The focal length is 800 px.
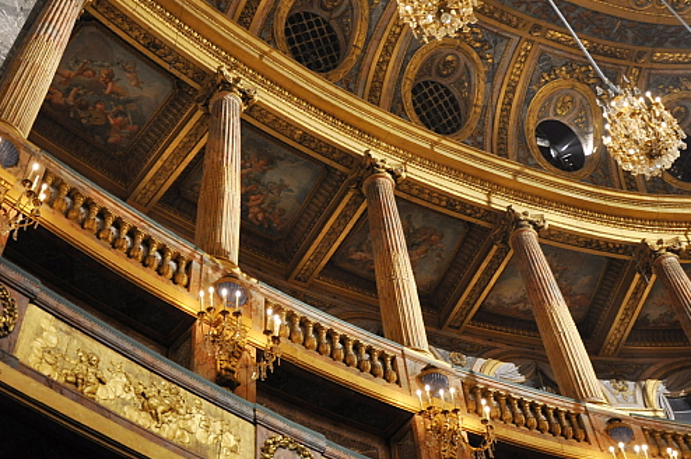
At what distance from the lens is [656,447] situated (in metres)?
10.9

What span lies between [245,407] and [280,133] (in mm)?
6984

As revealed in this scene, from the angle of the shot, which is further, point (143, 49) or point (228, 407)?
point (143, 49)

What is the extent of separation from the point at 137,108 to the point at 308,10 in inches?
146

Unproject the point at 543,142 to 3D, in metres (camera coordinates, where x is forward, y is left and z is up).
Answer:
(16.71, -3.99, 1.77)

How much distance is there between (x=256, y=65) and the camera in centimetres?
1291

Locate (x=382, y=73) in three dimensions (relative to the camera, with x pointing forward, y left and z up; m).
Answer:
(14.84, -0.66, 2.85)

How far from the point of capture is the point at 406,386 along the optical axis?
9.54 metres

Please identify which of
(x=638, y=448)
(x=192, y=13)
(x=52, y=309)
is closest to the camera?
(x=52, y=309)

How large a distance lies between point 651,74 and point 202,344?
12.8 metres

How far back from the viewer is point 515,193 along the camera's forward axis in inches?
599

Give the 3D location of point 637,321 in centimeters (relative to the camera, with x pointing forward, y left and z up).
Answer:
(1728, -605, -191)

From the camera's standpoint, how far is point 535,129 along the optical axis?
16350 millimetres

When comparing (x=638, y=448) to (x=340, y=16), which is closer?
(x=638, y=448)

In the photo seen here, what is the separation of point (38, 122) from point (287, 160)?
413 centimetres

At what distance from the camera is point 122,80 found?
40.6ft

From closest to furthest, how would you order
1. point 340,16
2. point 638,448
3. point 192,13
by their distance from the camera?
1. point 638,448
2. point 192,13
3. point 340,16

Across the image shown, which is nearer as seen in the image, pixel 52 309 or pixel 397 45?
pixel 52 309

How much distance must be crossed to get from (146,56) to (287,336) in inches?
209

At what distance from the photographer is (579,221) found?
15472mm

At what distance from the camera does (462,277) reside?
52.0 ft

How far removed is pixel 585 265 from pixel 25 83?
11736 mm

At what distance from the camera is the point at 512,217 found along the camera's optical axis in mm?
14609
